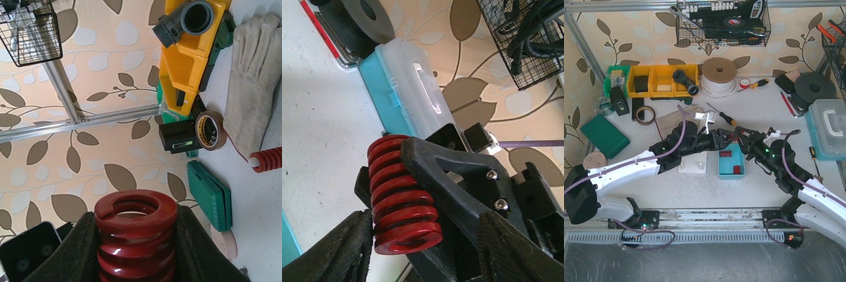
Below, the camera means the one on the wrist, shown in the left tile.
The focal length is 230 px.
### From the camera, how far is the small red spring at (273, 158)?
Approximately 315 mm

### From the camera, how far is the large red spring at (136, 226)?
Approximately 72 mm

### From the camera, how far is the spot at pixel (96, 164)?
Approximately 867 mm

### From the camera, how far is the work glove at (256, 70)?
Approximately 350 mm

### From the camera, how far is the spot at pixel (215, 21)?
Approximately 431 mm

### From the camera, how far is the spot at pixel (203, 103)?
Approximately 643 mm

